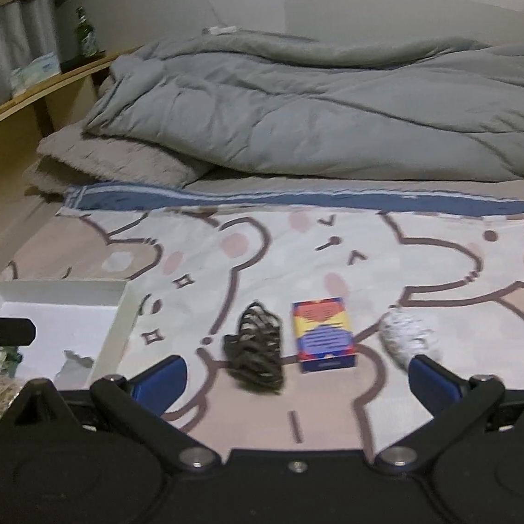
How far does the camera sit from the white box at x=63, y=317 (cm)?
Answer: 42.8 cm
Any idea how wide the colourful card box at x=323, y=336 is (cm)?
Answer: 6.0 cm
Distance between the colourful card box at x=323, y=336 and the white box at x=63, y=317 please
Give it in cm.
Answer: 38.8 cm
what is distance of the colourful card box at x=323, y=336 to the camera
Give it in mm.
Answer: 365 mm
